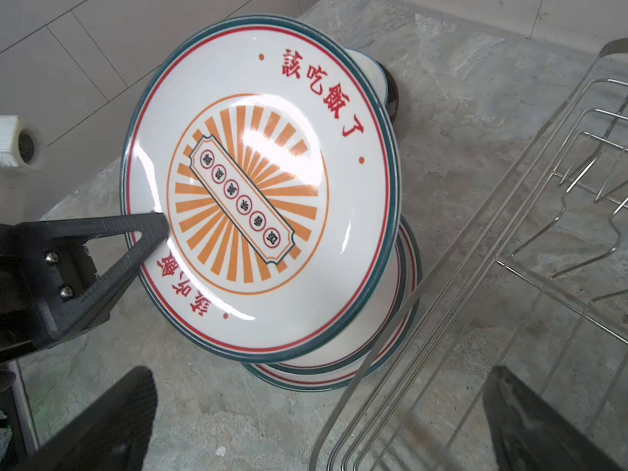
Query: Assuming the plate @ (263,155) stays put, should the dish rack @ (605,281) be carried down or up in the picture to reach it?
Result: up
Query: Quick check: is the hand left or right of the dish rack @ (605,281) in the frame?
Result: left
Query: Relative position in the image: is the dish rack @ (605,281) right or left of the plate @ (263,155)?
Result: right
